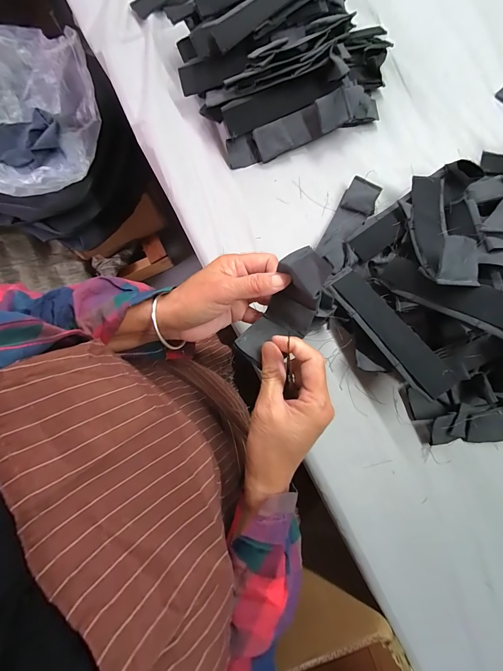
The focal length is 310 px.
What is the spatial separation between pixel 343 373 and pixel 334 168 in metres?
0.314

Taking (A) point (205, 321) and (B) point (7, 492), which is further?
(A) point (205, 321)

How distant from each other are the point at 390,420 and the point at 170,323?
316 millimetres

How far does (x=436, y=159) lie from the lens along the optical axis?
0.452 m

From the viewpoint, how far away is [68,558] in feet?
0.555

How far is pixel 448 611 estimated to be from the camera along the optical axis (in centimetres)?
68.8

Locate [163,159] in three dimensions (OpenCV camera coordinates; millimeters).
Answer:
(-136, -281, 473)

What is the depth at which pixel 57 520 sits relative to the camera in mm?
172

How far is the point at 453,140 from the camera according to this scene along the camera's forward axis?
449mm

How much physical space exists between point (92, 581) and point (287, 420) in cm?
14.4

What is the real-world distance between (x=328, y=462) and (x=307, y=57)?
1.784 ft

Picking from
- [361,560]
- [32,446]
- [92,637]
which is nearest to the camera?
[92,637]

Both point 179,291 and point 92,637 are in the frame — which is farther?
point 179,291

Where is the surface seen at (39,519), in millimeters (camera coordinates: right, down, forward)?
(-103, 89, 165)

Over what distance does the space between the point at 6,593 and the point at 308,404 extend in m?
0.190

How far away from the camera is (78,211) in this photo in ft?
2.595

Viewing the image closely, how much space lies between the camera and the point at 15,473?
0.545ft

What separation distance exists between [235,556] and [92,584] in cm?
13.0

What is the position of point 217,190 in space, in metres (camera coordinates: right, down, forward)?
(-0.051, -0.230, 0.467)

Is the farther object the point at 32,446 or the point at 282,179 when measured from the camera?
the point at 282,179

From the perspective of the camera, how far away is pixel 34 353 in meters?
0.200

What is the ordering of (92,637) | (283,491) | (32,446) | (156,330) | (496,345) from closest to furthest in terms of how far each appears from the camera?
(92,637), (32,446), (283,491), (156,330), (496,345)

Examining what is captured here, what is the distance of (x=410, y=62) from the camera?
47.2 cm
